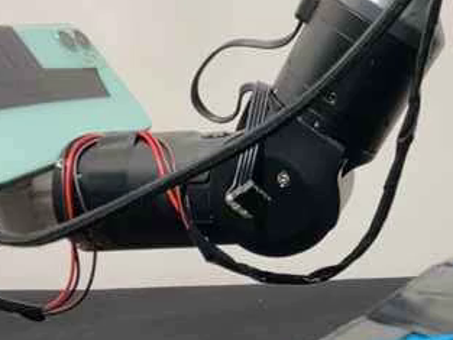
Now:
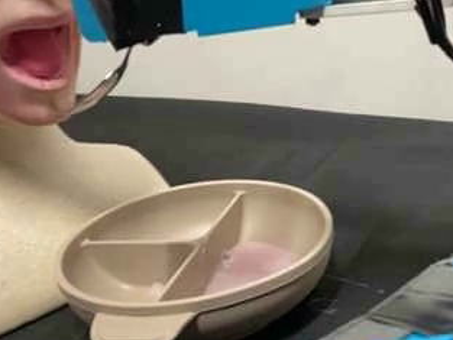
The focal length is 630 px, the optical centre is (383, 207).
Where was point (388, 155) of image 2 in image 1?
[130, 331]
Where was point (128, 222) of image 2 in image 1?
out of view
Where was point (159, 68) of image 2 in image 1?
out of view
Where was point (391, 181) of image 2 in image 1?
out of view
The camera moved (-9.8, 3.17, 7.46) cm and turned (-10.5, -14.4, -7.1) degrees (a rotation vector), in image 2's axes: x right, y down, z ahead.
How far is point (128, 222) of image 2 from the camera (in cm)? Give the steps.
In image 1: out of view, so can't triangulate
Estimated depth: about 45.9 cm
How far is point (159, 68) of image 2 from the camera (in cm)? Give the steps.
In image 1: out of view, so can't triangulate
Estimated depth: about 85.9 cm
